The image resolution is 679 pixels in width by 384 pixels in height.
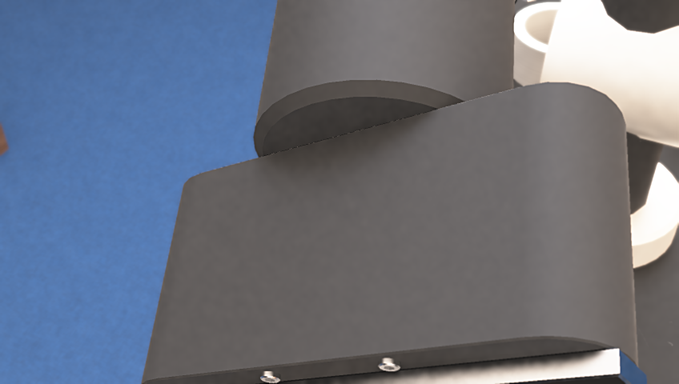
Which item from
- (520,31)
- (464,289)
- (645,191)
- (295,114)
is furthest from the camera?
(520,31)

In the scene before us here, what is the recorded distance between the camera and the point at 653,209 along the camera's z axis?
736 millimetres

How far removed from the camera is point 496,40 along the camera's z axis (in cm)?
24.7

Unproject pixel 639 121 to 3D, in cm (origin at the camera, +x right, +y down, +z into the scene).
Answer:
(21.2, -5.0, 64.8)

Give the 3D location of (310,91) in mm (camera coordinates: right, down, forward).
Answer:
(-7, -25, 230)

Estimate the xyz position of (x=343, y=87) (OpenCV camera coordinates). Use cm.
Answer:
(0.1, -2.6, 22.7)

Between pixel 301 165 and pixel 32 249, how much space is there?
1917 millimetres

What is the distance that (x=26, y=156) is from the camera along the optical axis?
2.275 meters

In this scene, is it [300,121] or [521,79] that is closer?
[300,121]

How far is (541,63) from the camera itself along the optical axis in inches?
35.13

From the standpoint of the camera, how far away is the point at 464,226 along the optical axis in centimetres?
20.6

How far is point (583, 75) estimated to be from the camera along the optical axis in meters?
0.644

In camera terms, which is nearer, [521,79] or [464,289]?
[464,289]

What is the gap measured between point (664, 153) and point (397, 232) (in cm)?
69.1

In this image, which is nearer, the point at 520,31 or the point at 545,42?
the point at 520,31

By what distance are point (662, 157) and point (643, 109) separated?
0.720ft

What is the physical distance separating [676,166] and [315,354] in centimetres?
69.2

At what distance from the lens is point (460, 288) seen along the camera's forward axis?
199 millimetres

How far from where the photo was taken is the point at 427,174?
219mm

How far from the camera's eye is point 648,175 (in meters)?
0.711

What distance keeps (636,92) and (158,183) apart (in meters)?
1.691

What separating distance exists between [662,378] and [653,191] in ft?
0.546

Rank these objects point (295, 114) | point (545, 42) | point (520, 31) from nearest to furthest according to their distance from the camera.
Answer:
point (295, 114) → point (520, 31) → point (545, 42)
